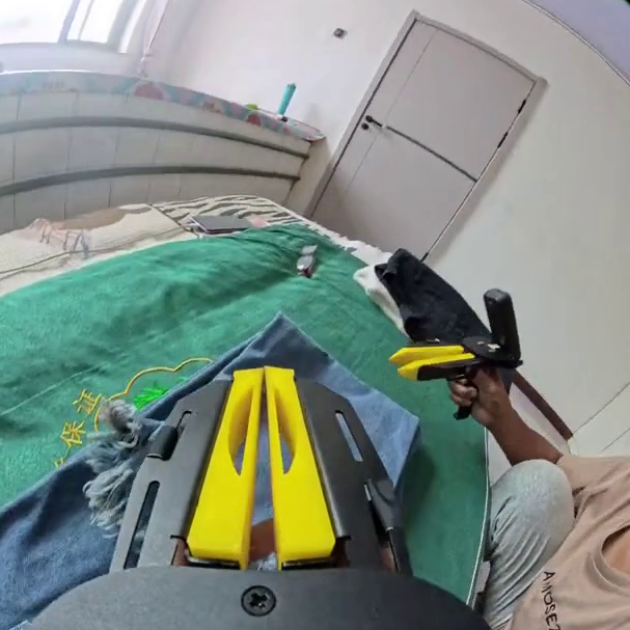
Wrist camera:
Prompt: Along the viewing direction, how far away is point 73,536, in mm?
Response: 147 mm or so.

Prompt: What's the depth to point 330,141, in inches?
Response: Somewhere near 103.6 in.

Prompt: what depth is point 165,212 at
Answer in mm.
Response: Looks like 746 mm.

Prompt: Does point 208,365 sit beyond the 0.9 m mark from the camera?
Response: Nope.

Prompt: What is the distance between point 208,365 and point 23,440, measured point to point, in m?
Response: 0.259 m

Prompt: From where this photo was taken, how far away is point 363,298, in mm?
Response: Point 363,298 sits about 841 mm away.

